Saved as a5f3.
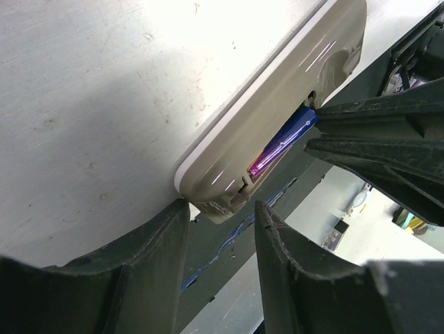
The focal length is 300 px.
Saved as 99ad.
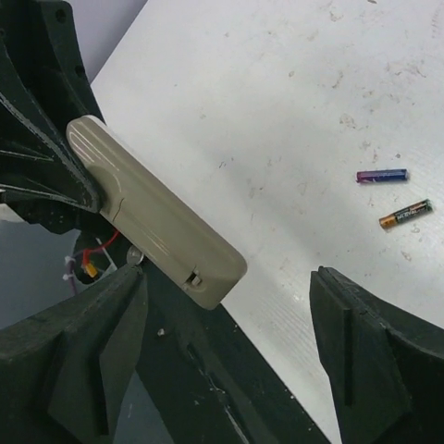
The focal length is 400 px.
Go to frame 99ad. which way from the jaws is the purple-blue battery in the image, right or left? right
